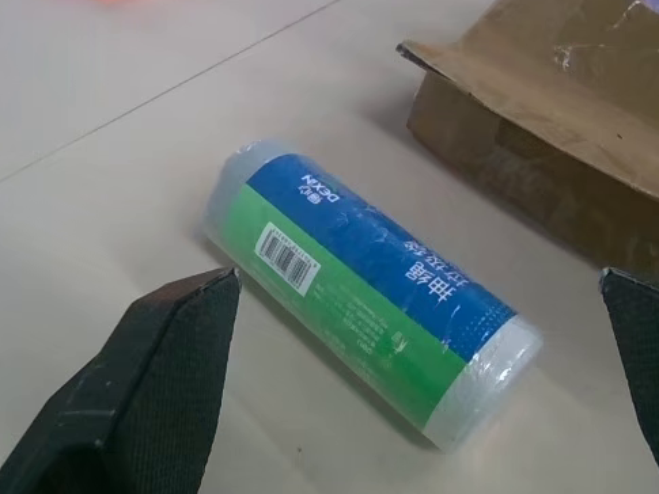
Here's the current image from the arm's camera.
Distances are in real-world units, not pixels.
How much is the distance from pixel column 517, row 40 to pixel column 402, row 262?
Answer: 18.5cm
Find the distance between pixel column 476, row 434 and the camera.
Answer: 18.1cm
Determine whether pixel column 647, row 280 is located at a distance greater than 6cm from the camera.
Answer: yes
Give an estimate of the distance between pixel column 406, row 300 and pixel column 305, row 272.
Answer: 3.9cm
